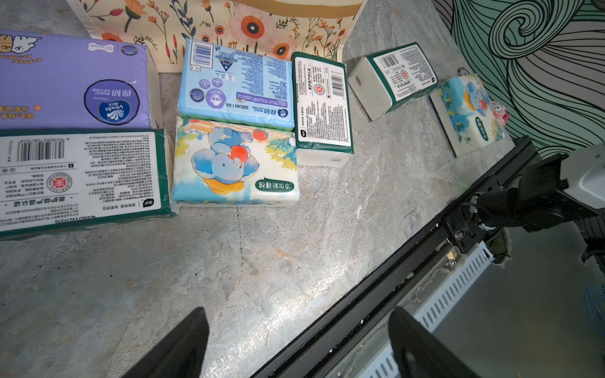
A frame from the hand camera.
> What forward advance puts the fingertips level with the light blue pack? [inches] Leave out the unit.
9.0
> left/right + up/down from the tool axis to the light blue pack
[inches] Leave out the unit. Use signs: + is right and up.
-3.0, 3.2
